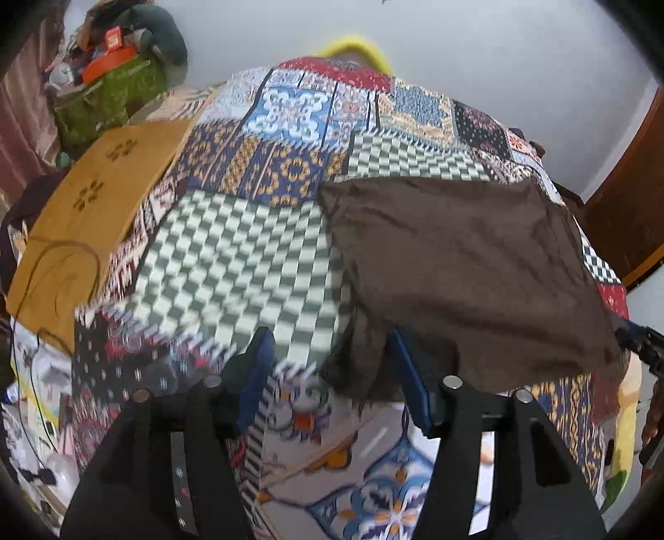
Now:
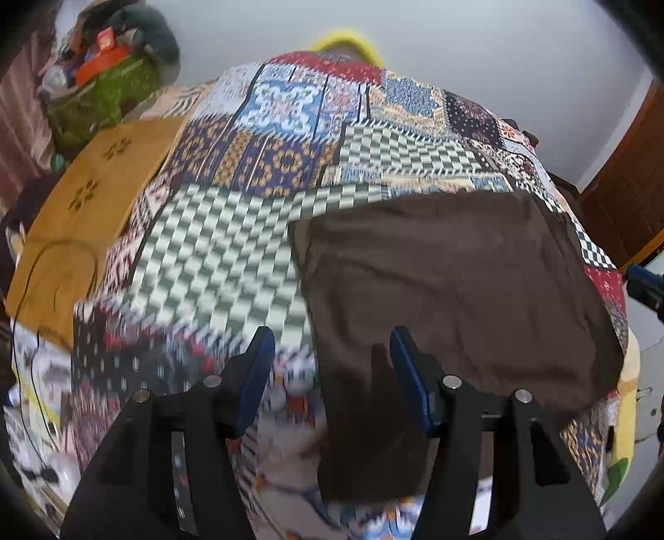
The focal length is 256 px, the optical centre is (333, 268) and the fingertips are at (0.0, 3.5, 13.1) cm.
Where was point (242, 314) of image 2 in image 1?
[248, 328]
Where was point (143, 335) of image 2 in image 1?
[146, 345]
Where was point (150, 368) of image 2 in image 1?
[153, 380]
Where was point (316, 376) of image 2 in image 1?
[323, 393]
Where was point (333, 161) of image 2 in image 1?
[342, 170]
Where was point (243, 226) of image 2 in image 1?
[249, 235]
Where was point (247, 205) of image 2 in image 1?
[254, 213]
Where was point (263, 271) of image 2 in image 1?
[270, 283]
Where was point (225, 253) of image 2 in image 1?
[231, 262]
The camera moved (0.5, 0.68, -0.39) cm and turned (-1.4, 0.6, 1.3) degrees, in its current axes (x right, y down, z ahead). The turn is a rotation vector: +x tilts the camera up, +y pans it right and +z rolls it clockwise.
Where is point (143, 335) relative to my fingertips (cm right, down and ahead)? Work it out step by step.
In image 1: (146, 345)
Lens distortion: too large to triangulate
Depth ~ 16.2 cm
Right of the camera ~ -15.6 cm
Down from the camera ~ 5.6 cm
Offset = (right, down, depth) - fingertips = (-15.6, 5.6, 16.2) - (0.0, 3.5, 13.1) = (-15.6, 2.1, 3.1) cm
Between the fingers? no
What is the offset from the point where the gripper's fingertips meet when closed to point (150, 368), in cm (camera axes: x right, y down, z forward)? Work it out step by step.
In image 1: (153, 380)
Lens distortion: too large to triangulate
Depth ~ 14.8 cm
Right of the camera ~ -14.1 cm
Down from the camera ~ 7.7 cm
Offset = (right, down, depth) - fingertips = (-14.1, 7.7, 14.8) - (0.0, 3.5, 13.1) = (-14.1, 4.2, 1.7) cm
Between the fingers? no
